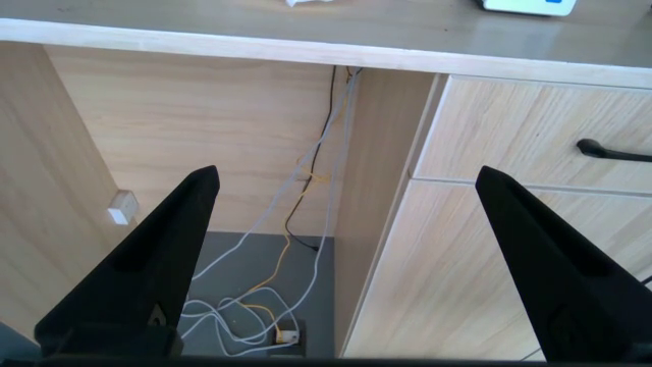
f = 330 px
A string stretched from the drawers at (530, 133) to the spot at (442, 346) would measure 0.593 m.
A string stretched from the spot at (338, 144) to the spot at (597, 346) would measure 0.898 m.
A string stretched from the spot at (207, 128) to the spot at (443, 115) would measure 0.770 m.
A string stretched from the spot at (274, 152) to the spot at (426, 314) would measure 0.594 m.
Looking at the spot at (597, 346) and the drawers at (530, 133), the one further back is the drawers at (530, 133).
